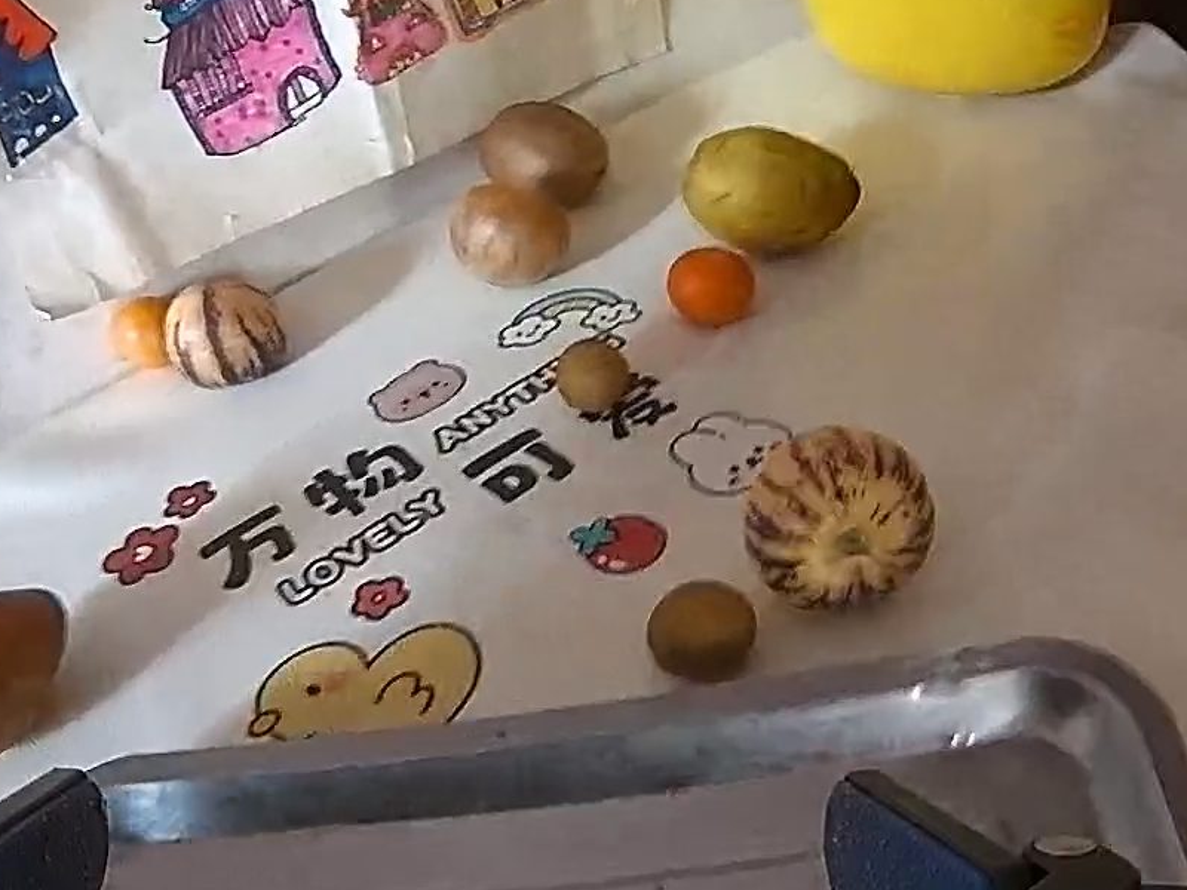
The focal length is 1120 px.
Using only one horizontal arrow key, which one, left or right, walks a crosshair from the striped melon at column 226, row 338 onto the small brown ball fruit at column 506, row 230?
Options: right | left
right

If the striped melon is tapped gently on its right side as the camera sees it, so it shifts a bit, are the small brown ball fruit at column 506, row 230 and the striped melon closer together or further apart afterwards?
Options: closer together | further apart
further apart

